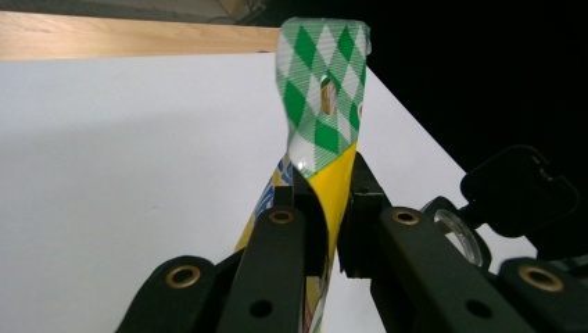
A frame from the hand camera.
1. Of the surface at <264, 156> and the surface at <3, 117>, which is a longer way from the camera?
surface at <264, 156>
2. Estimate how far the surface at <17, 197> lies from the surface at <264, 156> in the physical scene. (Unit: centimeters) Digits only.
19.7
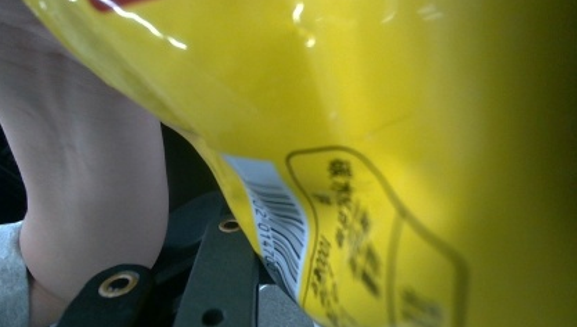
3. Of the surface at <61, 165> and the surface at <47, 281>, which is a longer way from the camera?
surface at <47, 281>
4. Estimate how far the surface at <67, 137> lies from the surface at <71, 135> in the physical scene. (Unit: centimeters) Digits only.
0.3
